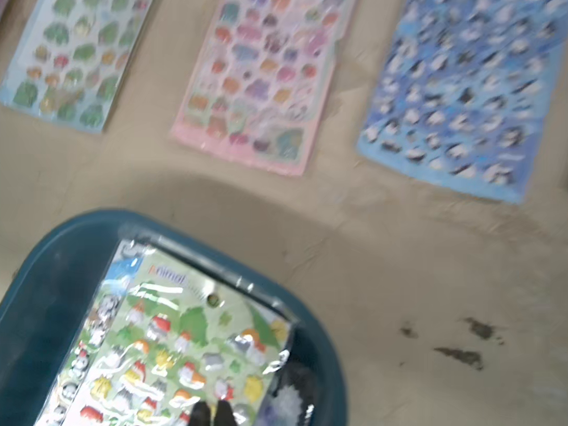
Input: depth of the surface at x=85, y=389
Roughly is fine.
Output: 18 cm
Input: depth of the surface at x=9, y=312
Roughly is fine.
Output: 16 cm
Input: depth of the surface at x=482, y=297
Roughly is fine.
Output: 23 cm
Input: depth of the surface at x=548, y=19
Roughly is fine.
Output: 27 cm
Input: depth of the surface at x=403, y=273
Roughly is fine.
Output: 23 cm
